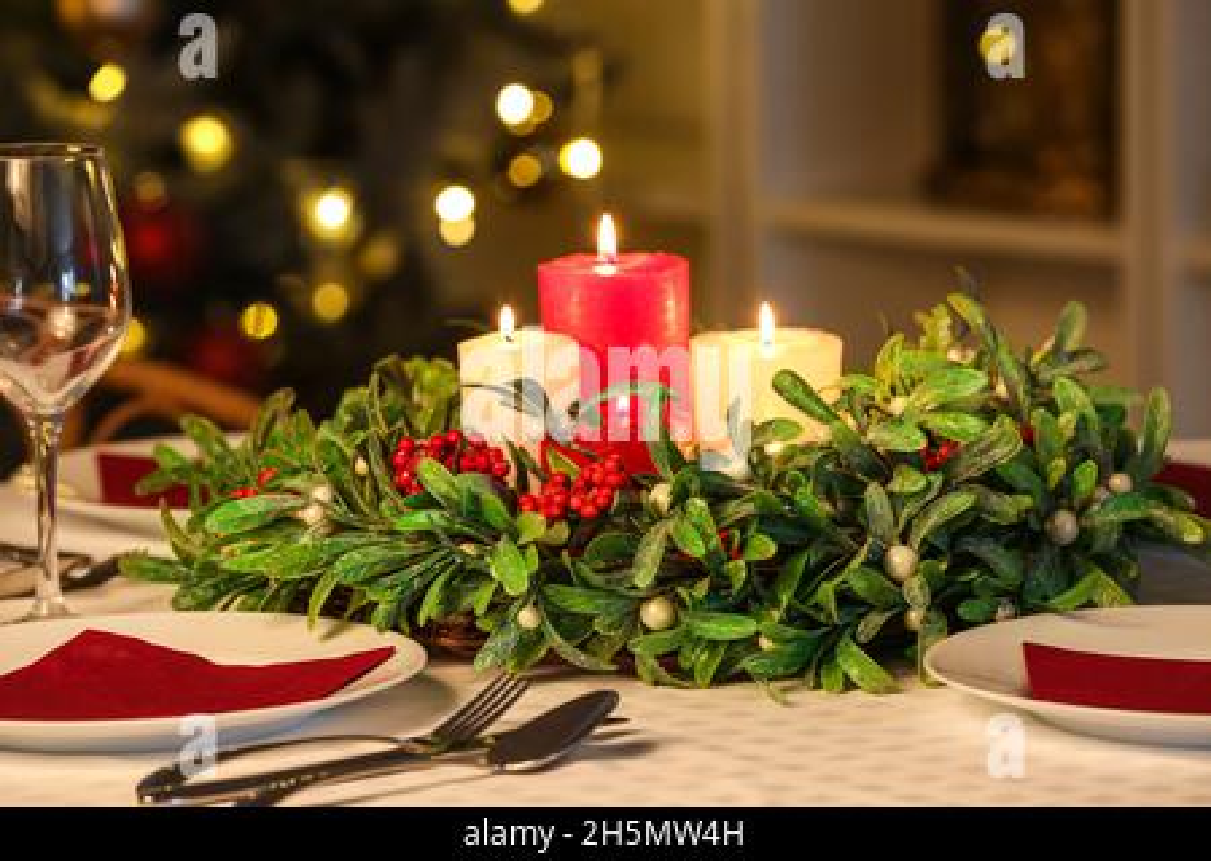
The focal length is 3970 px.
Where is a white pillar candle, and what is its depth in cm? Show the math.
Position in the image: (752, 380)
Opposite edges: (695, 429), (827, 332)
Size in the image = √((827 - 695)² + (429 - 332)²) = 164 px
Actual size ≈ 8.0 cm
Depth = focal length · actual size / size in the image = 3970 · 8.0 / 164 = 193.7 cm
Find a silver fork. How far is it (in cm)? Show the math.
Position in the image: (421, 743)
Opposite edges: (138, 797), (528, 684)
Size in the image = √((528 - 138)² + (797 - 684)²) = 406 px
Actual size ≈ 18.2 cm
Depth = focal length · actual size / size in the image = 3970 · 18.2 / 406 = 178.0 cm
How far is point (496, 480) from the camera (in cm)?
189.3
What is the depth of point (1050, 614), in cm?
190.8
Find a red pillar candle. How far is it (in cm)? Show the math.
Position in the image: (622, 334)
Opposite edges: (604, 216), (649, 469)
Size in the image = √((649 - 604)² + (469 - 216)²) = 257 px
Actual size ≈ 12.6 cm
Depth = focal length · actual size / size in the image = 3970 · 12.6 / 257 = 194.6 cm
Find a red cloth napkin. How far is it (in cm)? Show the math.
Position in the image: (130, 477)
Opposite edges: (98, 466), (187, 504)
Size in the image = √((187 - 98)² + (504 - 466)²) = 97 px
Actual size ≈ 5.7 cm
Depth = focal length · actual size / size in the image = 3970 · 5.7 / 97 = 233.3 cm
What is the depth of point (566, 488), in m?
1.892
